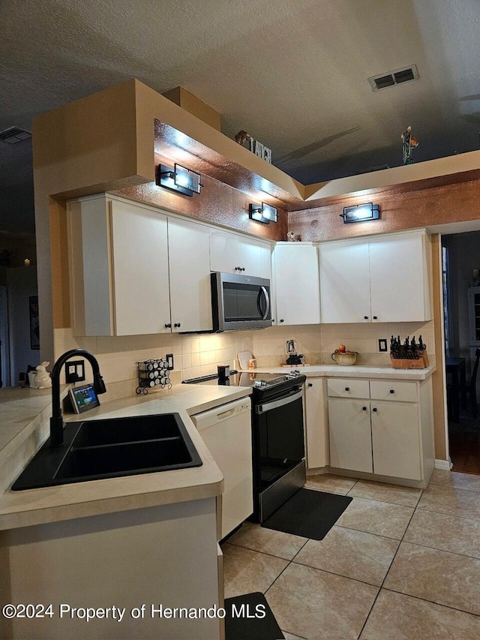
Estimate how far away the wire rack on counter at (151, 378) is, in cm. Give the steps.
Opposite edges: (146, 360), (146, 394)
True size ~ 22.8 cm
Size in the image = 394 - 360 = 34 px
Focal length ~ 430 px
Depth = focal length * true size / size in the image = 430 * 22.8 / 34 = 288.4 cm
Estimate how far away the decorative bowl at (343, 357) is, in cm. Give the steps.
Opposite edges: (331, 358), (357, 358)
True size ~ 24.5 cm
Size in the image = 357 - 331 = 26 px
Depth = focal length * true size / size in the image = 430 * 24.5 / 26 = 405.2 cm
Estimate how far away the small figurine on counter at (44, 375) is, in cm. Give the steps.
Opposite edges: (42, 362), (44, 389)
True size ~ 14.8 cm
Size in the image = sqrt((44 - 42)**2 + (389 - 362)**2) = 27 px
Depth = focal length * true size / size in the image = 430 * 14.8 / 27 = 235.7 cm
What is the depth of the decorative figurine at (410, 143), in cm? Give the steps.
Opposite edges: (409, 126), (410, 164)
True size ~ 29.0 cm
Size in the image = sqrt((410 - 409)**2 + (164 - 126)**2) = 38 px
Depth = focal length * true size / size in the image = 430 * 29.0 / 38 = 328.2 cm
